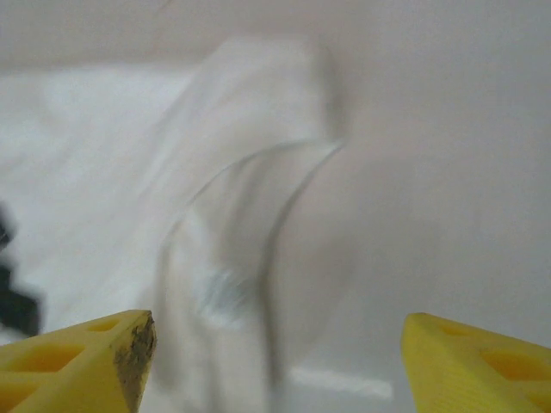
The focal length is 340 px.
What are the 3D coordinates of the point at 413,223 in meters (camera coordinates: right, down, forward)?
(0.065, 0.008, 0.157)

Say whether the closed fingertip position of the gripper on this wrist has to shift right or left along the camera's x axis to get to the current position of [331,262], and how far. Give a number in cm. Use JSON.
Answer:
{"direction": "right", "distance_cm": 2.7}

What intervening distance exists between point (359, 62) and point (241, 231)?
0.10m

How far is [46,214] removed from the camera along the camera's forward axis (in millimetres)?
220

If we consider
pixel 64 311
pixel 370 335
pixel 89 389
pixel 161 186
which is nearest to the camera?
pixel 89 389

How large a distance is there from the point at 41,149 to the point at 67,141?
2.2 centimetres

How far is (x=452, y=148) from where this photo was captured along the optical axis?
150 millimetres

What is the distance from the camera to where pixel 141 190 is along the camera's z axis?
19.8cm

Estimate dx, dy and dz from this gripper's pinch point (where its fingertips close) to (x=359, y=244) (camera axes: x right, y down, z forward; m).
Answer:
(0.040, -0.015, 0.070)

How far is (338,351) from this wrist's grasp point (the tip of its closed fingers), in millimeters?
92

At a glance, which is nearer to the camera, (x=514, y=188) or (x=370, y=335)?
(x=514, y=188)

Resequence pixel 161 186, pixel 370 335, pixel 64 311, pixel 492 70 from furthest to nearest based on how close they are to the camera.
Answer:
pixel 64 311 → pixel 161 186 → pixel 370 335 → pixel 492 70

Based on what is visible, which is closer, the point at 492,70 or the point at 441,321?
the point at 441,321

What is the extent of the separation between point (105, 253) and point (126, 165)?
5.6 cm

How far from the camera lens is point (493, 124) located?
0.476ft

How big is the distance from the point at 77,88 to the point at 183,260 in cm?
12.6

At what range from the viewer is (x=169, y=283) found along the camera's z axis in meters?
0.20

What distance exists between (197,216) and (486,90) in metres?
0.15

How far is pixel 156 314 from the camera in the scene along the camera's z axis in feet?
0.66

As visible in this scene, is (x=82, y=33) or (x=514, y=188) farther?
(x=82, y=33)

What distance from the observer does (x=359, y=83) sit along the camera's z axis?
160 millimetres

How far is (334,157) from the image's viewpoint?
16.5 cm

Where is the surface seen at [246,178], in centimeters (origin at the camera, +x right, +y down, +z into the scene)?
(-1.4, -1.5, 17.9)

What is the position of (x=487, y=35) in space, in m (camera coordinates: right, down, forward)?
(0.092, -0.073, 0.144)

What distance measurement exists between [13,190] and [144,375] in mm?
204

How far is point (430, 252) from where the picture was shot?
0.15 m

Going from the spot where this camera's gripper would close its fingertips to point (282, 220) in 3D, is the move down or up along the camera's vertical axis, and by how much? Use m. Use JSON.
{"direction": "up", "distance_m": 0.026}
